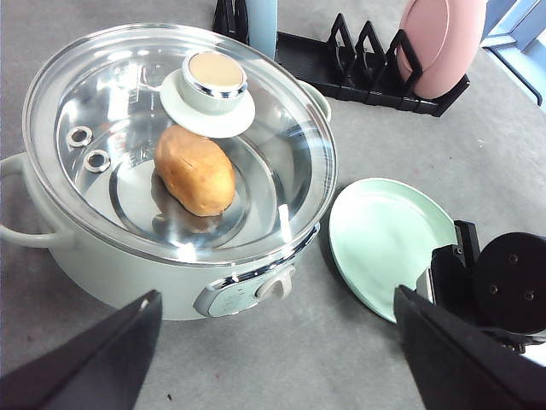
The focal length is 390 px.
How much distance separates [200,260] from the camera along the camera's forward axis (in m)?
0.259

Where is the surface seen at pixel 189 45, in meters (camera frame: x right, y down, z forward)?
(-0.090, -0.151, 0.371)

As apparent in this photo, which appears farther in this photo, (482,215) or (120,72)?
(482,215)

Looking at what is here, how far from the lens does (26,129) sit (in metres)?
0.262

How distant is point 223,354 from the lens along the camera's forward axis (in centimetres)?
36.3

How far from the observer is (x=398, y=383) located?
0.406m

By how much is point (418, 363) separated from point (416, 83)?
61.4 cm

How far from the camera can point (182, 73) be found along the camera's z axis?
26.6 centimetres

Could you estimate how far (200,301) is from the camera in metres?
0.295

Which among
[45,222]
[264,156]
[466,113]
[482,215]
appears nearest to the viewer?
[45,222]

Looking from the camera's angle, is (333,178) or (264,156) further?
(264,156)

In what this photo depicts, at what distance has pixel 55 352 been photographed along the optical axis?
0.282 ft

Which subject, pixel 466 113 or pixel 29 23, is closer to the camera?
pixel 29 23

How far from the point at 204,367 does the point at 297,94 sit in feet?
0.896

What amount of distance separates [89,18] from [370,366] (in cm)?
57.2

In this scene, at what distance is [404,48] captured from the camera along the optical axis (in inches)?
25.46

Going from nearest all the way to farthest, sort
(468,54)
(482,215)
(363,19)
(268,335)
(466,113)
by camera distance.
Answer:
(268,335) < (468,54) < (482,215) < (466,113) < (363,19)

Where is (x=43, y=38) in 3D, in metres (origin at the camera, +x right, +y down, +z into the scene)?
(-0.304, -0.209, 0.490)

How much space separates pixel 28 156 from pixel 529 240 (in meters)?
0.330

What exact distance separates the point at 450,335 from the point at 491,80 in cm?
91.5

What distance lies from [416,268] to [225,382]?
278 mm

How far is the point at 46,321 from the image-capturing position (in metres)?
0.329

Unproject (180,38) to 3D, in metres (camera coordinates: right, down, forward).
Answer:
(-0.097, -0.155, 0.365)
